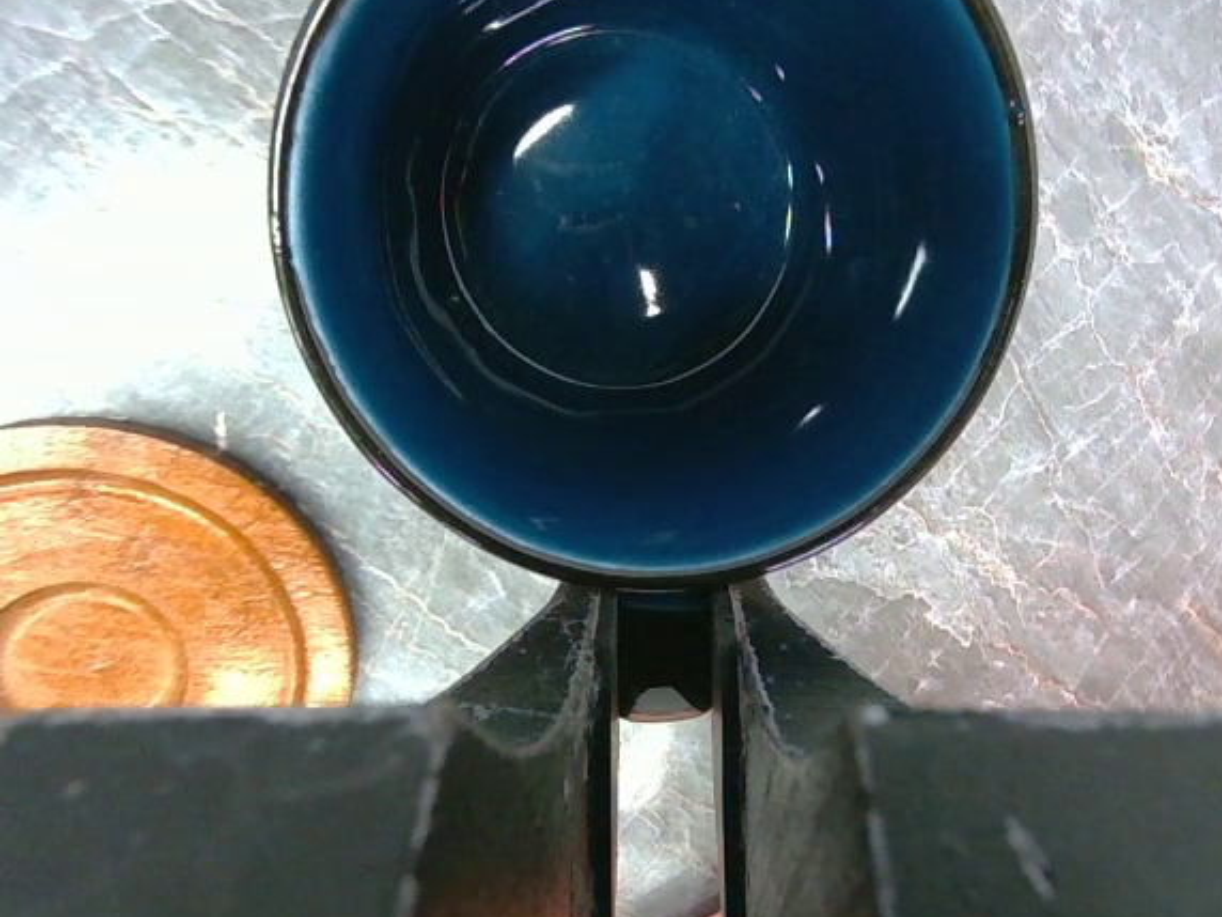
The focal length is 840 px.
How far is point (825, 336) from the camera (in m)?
0.14
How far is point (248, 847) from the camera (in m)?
0.03
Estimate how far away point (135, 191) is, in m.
0.17
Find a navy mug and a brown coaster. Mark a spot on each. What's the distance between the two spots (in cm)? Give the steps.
Navy mug: pixel (652, 225), depth ≈ 16.4 cm
Brown coaster: pixel (163, 584), depth ≈ 17.9 cm
Gap in the image plane ≈ 12.9 cm
Depth gap = 17.9 − 16.4 = 1.5 cm
Total distance = √(gap in the image plane² + depth gap²) = √(12.9² + 1.5²) = 13.0 cm
